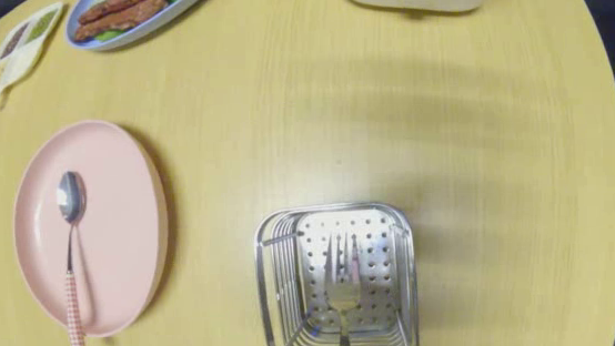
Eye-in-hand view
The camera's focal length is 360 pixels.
(1) Between the pink plate at (124, 222) and the spoon at (71, 261), how far is it? Use centimetres.
Solution: The distance is about 7.8 centimeters.
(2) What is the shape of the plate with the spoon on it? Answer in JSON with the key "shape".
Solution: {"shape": "oval"}
(3) Does the spoon at (71, 261) lie beyond 20 centimeters of the camera? (yes/no)
Solution: yes
(4) How far away does the pink plate at (124, 222) sit from the point where this was shot? Use centimetres.
Solution: 28.3 centimeters from the camera.
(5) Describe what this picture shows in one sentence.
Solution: A light wood-grain table holds a pink plate with a spoon on it, a metal wire basket with a fork in it, a dish of brown food on something green, and part of a white divided container.
